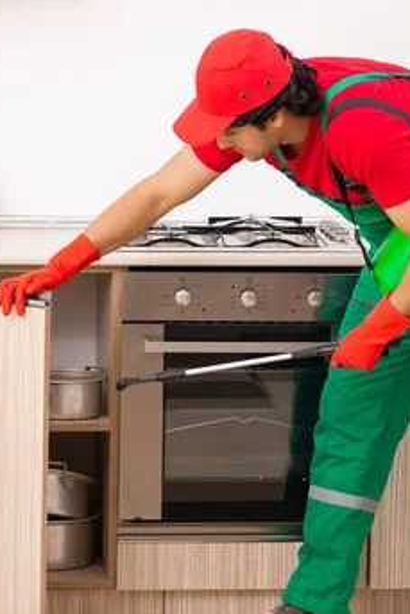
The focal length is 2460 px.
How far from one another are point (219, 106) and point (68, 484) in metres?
1.48

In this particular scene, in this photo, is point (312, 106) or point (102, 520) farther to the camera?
point (102, 520)

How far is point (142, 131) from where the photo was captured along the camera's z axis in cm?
615

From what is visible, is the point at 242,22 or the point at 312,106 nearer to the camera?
the point at 312,106

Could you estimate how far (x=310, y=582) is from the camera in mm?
5263

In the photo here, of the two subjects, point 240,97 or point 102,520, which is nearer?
point 240,97

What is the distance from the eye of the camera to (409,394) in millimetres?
5149

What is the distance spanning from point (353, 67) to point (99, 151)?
160cm

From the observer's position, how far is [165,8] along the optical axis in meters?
6.11

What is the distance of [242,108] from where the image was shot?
4361mm

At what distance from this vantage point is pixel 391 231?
185 inches

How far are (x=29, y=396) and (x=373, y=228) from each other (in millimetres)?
747

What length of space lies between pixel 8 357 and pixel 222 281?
0.65 meters

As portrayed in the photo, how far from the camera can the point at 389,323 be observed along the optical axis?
4.60m

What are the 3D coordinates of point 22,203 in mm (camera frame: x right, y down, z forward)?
(-455, -259, 6131)

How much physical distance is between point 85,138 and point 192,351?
1003 millimetres

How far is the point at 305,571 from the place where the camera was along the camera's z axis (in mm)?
5286

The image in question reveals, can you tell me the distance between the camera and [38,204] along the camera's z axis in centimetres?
614

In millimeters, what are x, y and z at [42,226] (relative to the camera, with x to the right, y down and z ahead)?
(-404, -200, 6102)

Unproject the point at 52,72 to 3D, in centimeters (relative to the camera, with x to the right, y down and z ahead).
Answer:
(-38, -58, 611)

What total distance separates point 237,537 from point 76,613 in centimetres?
40
